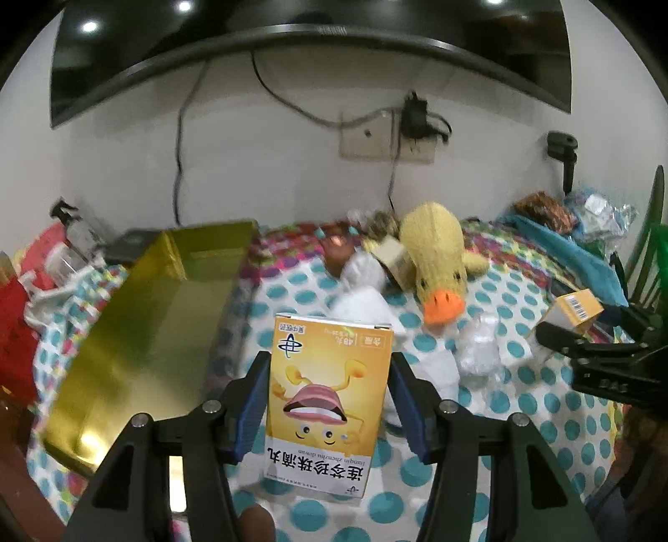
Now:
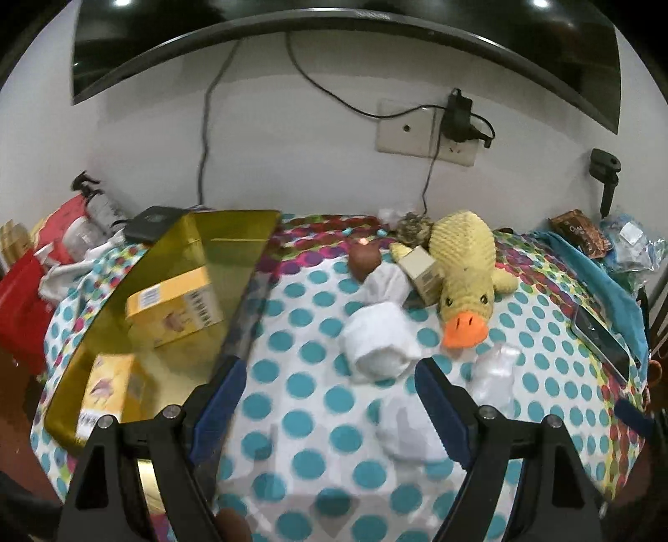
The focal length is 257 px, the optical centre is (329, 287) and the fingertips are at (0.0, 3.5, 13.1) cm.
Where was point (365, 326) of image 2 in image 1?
[349, 309]
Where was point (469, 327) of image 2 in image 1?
[447, 303]
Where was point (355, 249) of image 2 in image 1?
[330, 247]
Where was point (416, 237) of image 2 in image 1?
[386, 232]
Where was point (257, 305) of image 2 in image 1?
[243, 309]
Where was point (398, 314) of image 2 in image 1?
[379, 298]
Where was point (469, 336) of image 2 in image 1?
[448, 311]
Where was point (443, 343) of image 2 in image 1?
[424, 323]
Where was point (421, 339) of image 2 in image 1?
[403, 322]
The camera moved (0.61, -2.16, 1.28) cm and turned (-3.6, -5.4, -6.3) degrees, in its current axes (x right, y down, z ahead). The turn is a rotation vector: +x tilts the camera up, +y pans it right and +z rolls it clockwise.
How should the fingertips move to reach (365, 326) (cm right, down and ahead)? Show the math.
Same point in image 1: (349, 309)
Lens distortion: small
With the camera's turn undone = (349, 309) rotated by (3.6, 5.4, 6.3) degrees = (372, 296)
Disparity in y = 296 − 326 = -30 px
Pixels from centre = 296 − 287 = 9 px
Depth = (focal length × move down − pixels from centre × move ahead) / disparity = (257 × (-2.16) − 9 × 1.28) / (-30) = (-555.12 − 11.52) / (-30) = -566.64 / (-30) = 18.9 cm
Right of the camera = (x − centre x) × depth / focal length = (365 − 329) × 18.9 / 257 = 2.6 cm
Down from the camera = (y − centre y) × depth / focal length = (326 − 287) × 18.9 / 257 = 2.9 cm
From the fingertips = (right, down, depth) − fingertips = (2.6, 2.9, 18.9) − (0.0, 3.5, 13.1) = (2.6, -0.6, 5.8) cm
Between the fingers? no
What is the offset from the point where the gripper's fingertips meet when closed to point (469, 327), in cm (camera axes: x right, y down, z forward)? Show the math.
Same point in image 1: (447, 303)
Lens distortion: too large to triangulate
Estimated depth ≈ 20.8 cm
Right of the camera ≈ 12.8 cm
Down from the camera ≈ 3.6 cm
From the fingertips = (right, down, depth) − fingertips = (12.8, 3.6, 20.8) − (0.0, 3.5, 13.1) = (12.8, 0.1, 7.7) cm
Between the fingers? no
